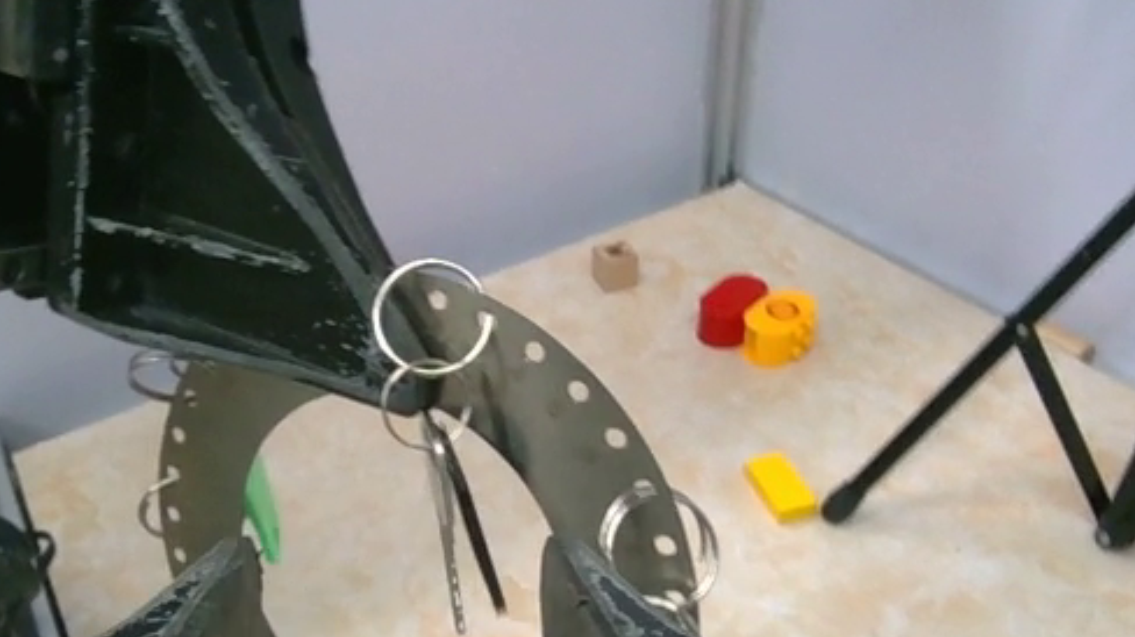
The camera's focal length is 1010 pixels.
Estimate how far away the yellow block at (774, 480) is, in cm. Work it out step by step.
Physical span ≈ 5.1 cm
Edges: (756, 455), (802, 517)
Apparent span = √((802 − 756)² + (517 − 455)²) = 77 px
Depth = focal length × physical span / apparent span = 1010 × 5.1 / 77 = 66.9 cm
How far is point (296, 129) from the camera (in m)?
0.203
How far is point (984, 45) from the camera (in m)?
0.733
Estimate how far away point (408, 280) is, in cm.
19.6
